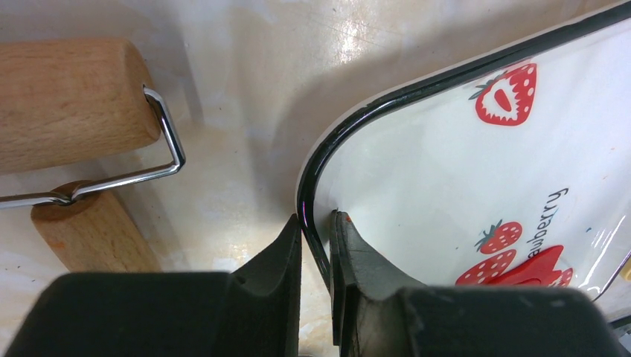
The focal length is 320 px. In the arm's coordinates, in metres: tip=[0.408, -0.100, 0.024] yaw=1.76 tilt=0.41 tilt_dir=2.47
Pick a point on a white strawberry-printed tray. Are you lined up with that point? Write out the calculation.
White strawberry-printed tray: at (474, 169)
Spot straight below the gripper: (320, 219)
Gap right in the picture ≈ 0.084 m
Gap up in the picture ≈ 0.011 m
Picture right, in the arm's axes = (cos(yaw), sin(yaw)) = (cos(1.76), sin(1.76)) = (-0.188, 0.982)
Picture up, in the arm's axes = (-sin(yaw), cos(yaw)) = (-0.982, -0.188)
Move = gap right × picture right + gap up × picture up = 0.084 × (-0.188, 0.982) + 0.011 × (-0.982, -0.188) = (-0.027, 0.080) m
Target = tip + move = (0.408, -0.100) + (-0.027, 0.080) = (0.381, -0.020) m
Length of the move = √((-0.027)² + 0.080²) = 0.084 m
Lined up (within 0.02 m)? 0.084 ≥ 0.02, so no
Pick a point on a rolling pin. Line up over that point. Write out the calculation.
Rolling pin: at (77, 115)
Spot straight below the gripper: (320, 219)
Gap right in the picture ≈ -0.066 m
Gap up in the picture ≈ 0.072 m
Picture right, in the arm's axes = (cos(yaw), sin(yaw)) = (cos(1.76), sin(1.76)) = (-0.188, 0.982)
Picture up, in the arm's axes = (-sin(yaw), cos(yaw)) = (-0.982, -0.188)
Move = gap right × picture right + gap up × picture up = -0.066 × (-0.188, 0.982) + 0.072 × (-0.982, -0.188) = (-0.058, -0.078) m
Target = tip + move = (0.408, -0.100) + (-0.058, -0.078) = (0.350, -0.178) m
Length of the move = √((-0.058)² + (-0.078)²) = 0.097 m
Lined up already (within 0.02 m)? 0.097 ≥ 0.02, so no
